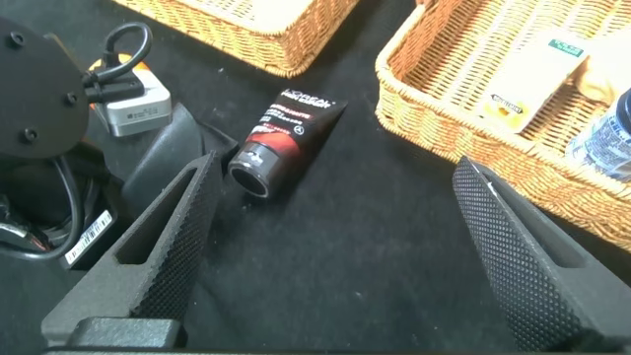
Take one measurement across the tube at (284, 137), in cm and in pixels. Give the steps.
Actual size ~ 6.0 cm
Opposite edges: (260, 120), (310, 157)
Size in the image = sqrt((310 - 260)**2 + (157 - 120)**2) = 62 px
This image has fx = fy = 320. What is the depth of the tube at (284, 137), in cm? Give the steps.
Distance from the camera = focal length * actual size / size in the image = 320 * 6.0 / 62 = 31.0 cm
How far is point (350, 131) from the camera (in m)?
0.319
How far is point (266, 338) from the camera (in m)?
0.260
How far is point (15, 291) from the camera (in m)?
0.315
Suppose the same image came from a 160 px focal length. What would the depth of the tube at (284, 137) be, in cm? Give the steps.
Distance from the camera = focal length * actual size / size in the image = 160 * 6.0 / 62 = 15.5 cm
